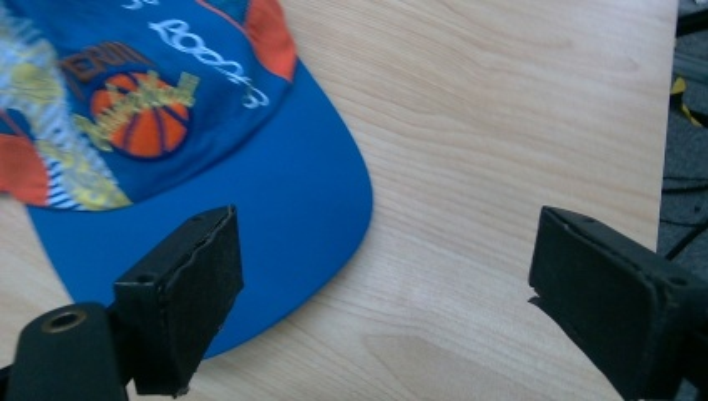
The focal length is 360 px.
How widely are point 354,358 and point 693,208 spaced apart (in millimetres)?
1232

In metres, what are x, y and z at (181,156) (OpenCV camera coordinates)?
(-0.069, -0.018, 0.145)

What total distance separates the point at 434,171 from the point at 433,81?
63 mm

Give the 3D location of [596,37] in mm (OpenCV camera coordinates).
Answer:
(165, -110, 244)

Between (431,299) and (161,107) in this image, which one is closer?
(161,107)

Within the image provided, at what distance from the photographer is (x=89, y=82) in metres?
0.126

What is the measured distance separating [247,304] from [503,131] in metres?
0.166

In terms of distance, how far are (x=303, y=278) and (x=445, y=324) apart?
68 mm

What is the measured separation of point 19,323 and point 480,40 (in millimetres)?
289

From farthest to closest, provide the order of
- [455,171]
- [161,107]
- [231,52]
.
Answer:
[455,171] → [231,52] → [161,107]

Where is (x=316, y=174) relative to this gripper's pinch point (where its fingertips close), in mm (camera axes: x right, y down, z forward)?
(-26, -19, 61)

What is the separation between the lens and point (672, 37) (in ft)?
0.811

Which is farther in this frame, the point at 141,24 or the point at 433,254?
the point at 433,254

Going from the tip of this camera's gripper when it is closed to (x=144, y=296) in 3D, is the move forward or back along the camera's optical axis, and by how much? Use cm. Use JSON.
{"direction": "back", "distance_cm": 5.3}

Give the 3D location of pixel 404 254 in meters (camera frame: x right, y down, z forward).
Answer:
(0.025, 0.027, 0.177)

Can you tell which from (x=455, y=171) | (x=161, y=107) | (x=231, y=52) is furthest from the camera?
(x=455, y=171)

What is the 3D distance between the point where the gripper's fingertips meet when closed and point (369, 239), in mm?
68

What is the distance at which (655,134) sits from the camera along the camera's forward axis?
0.214 metres

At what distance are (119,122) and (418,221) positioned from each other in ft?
0.445

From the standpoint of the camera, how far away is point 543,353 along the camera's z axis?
162 millimetres

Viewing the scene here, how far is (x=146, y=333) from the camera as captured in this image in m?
0.060

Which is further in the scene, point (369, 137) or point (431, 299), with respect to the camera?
point (369, 137)

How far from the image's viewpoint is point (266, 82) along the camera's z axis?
0.172m

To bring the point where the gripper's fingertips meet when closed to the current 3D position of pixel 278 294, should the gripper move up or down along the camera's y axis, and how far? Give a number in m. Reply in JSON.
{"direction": "down", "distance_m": 0.033}

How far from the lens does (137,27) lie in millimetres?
143

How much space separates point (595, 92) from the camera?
225 mm

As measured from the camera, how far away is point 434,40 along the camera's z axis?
23.6 cm
